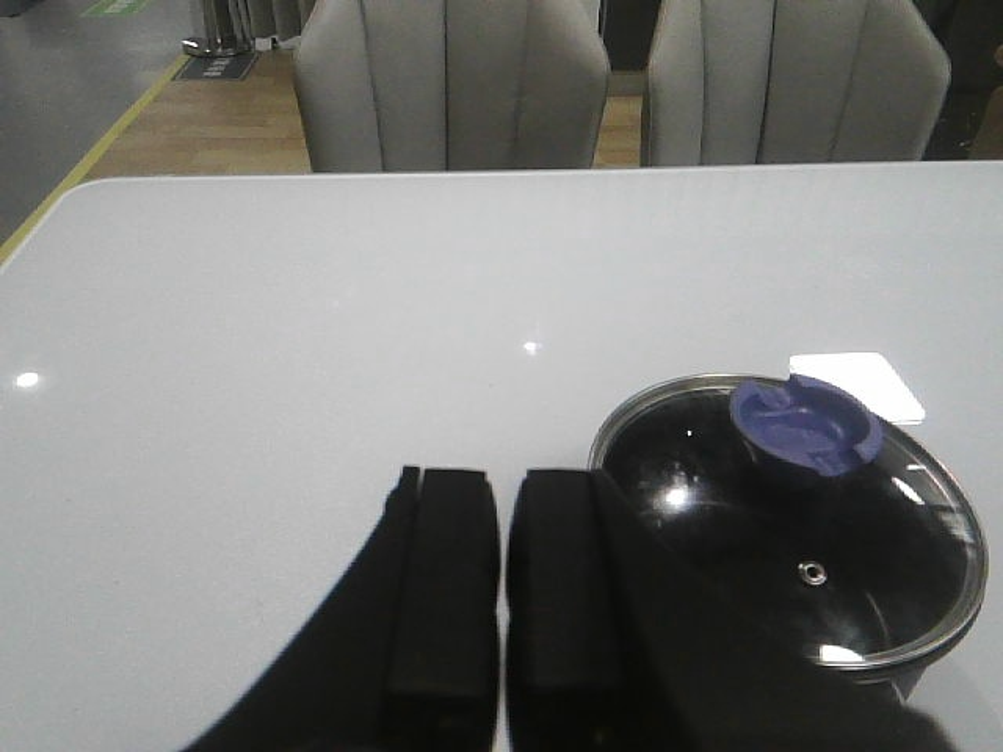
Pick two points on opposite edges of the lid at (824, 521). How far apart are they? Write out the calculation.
Actual size ≈ 17.2 cm
Edge pixels: (662, 384), (960, 636)
Apparent size = √((960 − 662)² + (636 − 384)²) = 390 px
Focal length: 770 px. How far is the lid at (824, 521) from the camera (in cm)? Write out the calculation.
Depth = focal length × actual size ÷ apparent size = 770 × 17.2 ÷ 390 = 34.0 cm
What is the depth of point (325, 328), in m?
0.605
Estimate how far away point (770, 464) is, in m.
0.314
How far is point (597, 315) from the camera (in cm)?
62.7
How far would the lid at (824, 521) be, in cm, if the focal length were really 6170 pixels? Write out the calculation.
Depth = focal length × actual size ÷ apparent size = 6170 × 17.2 ÷ 390 = 272.1 cm
